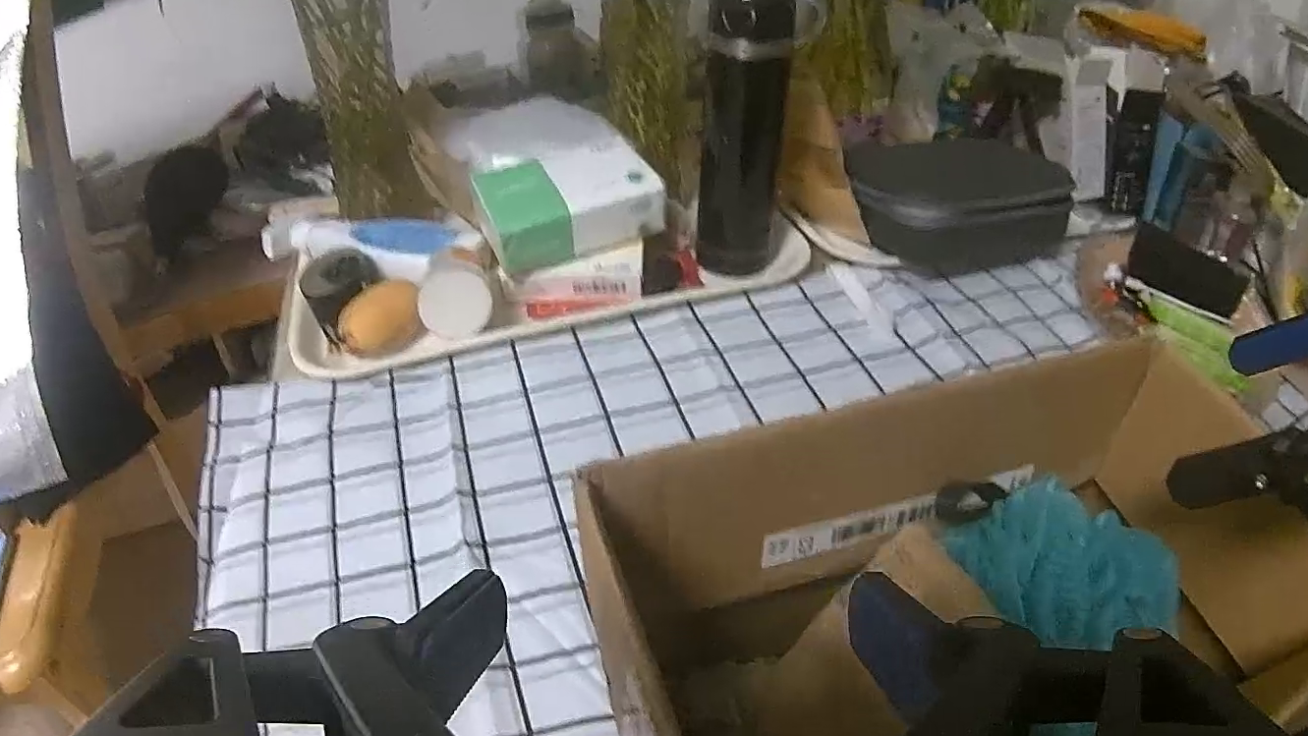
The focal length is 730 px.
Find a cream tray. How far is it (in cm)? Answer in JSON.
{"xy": [312, 343], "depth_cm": 51.5}
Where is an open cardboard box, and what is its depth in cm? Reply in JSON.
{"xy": [833, 471], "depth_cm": 25.1}
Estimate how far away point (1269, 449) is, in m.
0.166
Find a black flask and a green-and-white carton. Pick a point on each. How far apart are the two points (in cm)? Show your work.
Black flask: pixel (745, 127), depth ~ 51.6 cm
Green-and-white carton: pixel (568, 205), depth ~ 51.9 cm
Offset across the image ~ 14.5 cm
Depth offset = 51.9 - 51.6 = 0.3 cm
Straight-line distance = sqrt(offset across the image**2 + depth offset**2) = sqrt(14.5**2 + 0.3**2) = 14.5 cm
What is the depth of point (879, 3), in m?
0.648
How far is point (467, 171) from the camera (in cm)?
58.4
